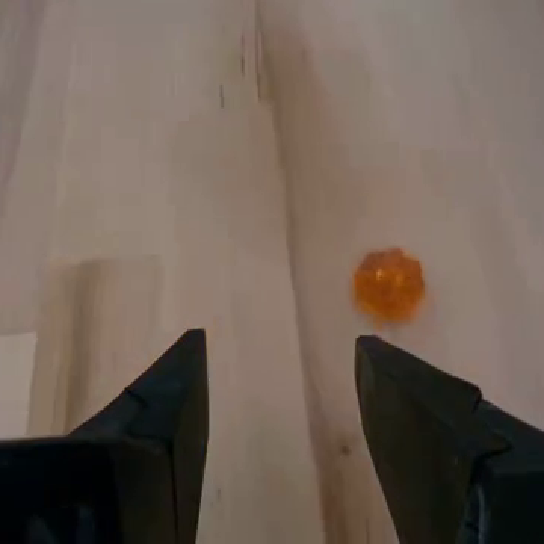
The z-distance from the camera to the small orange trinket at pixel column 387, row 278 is 0.160 metres.
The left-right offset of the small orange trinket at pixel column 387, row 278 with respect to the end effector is 0.030 metres right.
